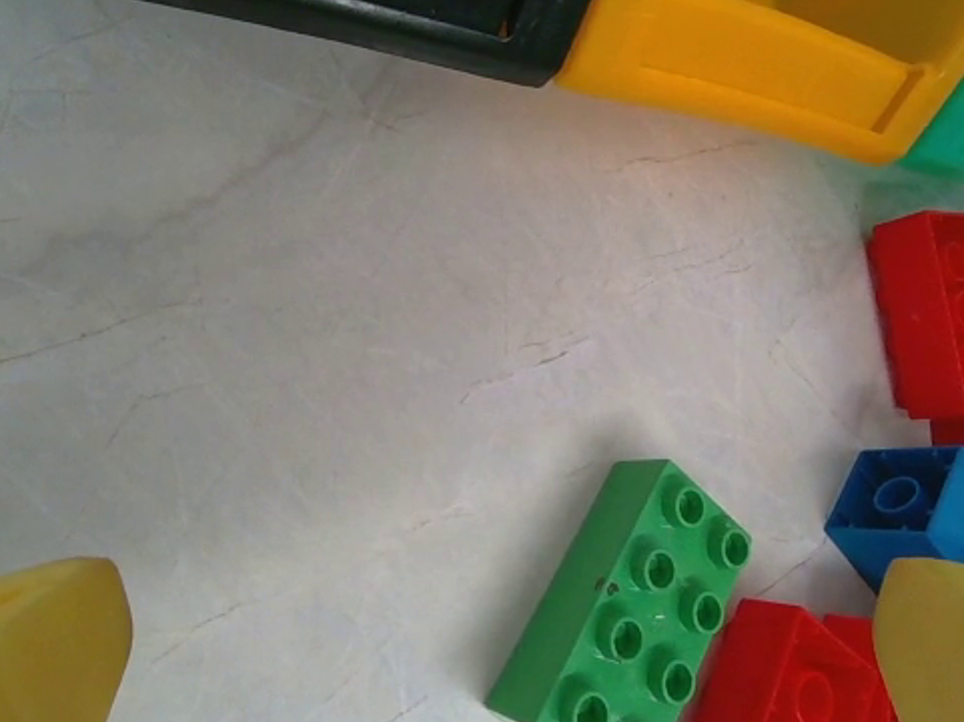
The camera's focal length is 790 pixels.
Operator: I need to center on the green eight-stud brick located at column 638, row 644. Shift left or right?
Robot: right
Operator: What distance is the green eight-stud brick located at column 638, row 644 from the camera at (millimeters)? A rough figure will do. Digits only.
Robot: 159
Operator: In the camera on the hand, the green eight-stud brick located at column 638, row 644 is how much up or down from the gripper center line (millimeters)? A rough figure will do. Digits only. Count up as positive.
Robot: -60
